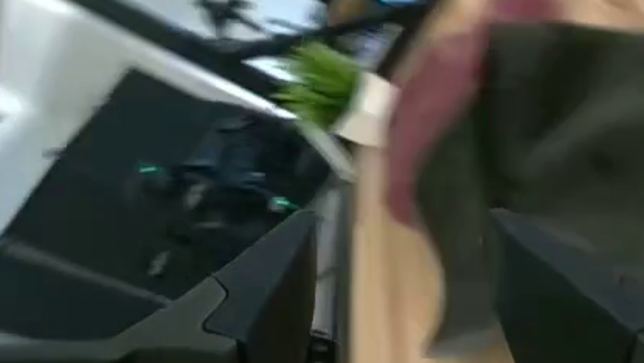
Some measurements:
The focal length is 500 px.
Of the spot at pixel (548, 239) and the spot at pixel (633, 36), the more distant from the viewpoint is the spot at pixel (633, 36).
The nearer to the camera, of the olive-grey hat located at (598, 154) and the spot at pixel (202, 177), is the olive-grey hat located at (598, 154).
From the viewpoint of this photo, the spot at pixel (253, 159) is 1056 millimetres away.
